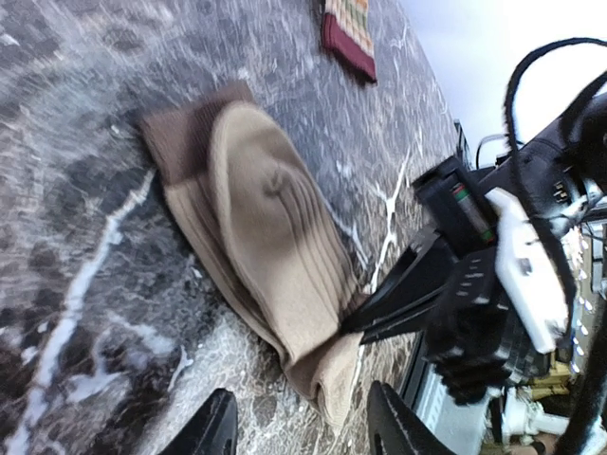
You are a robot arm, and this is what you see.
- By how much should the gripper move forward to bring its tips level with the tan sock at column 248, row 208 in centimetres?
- about 6.6 centimetres
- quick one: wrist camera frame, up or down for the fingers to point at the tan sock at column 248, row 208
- up
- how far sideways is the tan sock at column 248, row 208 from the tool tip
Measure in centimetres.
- left 2.2 centimetres
